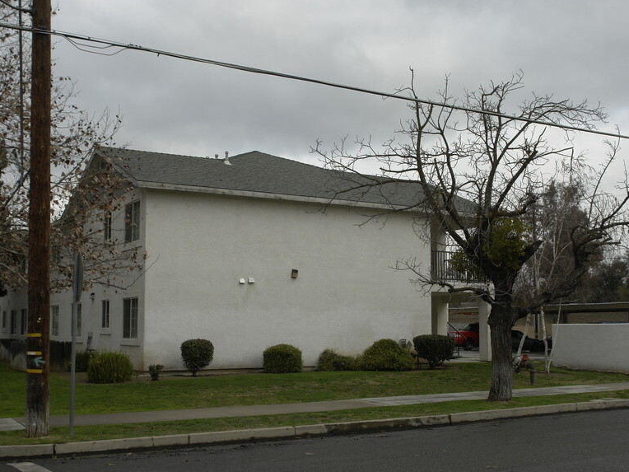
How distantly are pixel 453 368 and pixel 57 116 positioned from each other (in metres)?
14.6

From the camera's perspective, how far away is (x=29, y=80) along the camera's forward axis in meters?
16.1

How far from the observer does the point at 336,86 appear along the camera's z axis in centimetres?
1363

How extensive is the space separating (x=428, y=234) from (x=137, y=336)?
10709 mm

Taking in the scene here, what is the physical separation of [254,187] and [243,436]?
13099mm

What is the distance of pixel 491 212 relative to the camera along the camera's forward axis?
53.5 feet

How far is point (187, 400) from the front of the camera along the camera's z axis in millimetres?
16293

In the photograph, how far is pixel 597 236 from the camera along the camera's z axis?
51.7 feet

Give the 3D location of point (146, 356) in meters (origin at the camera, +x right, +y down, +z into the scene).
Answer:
(-4.75, 3.42, 21.82)

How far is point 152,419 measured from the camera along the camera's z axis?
13.3 meters

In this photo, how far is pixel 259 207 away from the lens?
24.2m

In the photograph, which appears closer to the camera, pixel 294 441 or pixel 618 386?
pixel 294 441

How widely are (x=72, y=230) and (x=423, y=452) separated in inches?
419

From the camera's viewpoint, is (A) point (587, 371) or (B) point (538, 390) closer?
(B) point (538, 390)

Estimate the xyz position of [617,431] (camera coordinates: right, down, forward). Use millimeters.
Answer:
(4869, 3130, 12066)

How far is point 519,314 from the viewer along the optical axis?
52.9 ft

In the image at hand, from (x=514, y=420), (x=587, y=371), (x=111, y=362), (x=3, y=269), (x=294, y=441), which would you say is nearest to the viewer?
(x=294, y=441)

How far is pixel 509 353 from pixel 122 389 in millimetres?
9146

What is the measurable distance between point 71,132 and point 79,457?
929cm

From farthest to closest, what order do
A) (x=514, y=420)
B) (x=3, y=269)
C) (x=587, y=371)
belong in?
(x=587, y=371) → (x=3, y=269) → (x=514, y=420)

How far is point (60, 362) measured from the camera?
86.2 ft

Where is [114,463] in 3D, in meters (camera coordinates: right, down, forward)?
(-2.57, 2.92, 9.81)

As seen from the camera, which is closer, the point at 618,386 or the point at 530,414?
the point at 530,414
